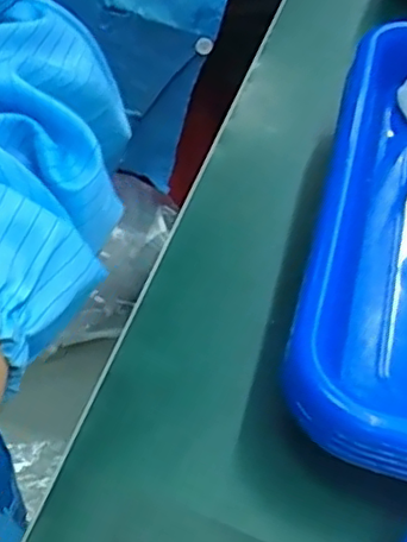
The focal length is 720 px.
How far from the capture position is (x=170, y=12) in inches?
35.38

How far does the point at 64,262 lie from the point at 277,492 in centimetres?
12.4

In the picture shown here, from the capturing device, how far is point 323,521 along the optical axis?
0.845 feet

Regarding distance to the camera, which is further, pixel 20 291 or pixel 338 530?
pixel 338 530

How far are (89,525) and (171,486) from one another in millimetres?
34

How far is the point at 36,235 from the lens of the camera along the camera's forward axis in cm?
19.6

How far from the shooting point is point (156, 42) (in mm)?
947

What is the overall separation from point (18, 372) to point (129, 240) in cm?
82.7

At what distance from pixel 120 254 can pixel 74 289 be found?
816mm

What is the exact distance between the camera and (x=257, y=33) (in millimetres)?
929

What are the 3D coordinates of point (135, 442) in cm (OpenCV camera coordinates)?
(-2.6, 6.5, 26.9)

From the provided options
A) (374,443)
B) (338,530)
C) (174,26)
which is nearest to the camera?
(374,443)

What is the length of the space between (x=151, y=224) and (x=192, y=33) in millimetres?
254

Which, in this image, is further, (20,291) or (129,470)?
(129,470)

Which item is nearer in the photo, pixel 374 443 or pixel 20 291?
pixel 20 291

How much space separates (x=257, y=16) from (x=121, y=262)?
36.8cm

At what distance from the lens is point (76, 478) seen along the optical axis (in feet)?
0.83

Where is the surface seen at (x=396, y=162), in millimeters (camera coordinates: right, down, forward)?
(99, -56, 387)

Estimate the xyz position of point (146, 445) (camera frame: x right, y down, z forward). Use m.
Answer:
(-0.022, 0.066, 0.269)

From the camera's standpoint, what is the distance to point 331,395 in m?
0.23

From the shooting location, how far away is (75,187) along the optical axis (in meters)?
0.23

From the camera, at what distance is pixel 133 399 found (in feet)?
0.91

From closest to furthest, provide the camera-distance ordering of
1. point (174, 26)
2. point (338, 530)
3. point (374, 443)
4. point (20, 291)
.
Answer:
1. point (20, 291)
2. point (374, 443)
3. point (338, 530)
4. point (174, 26)
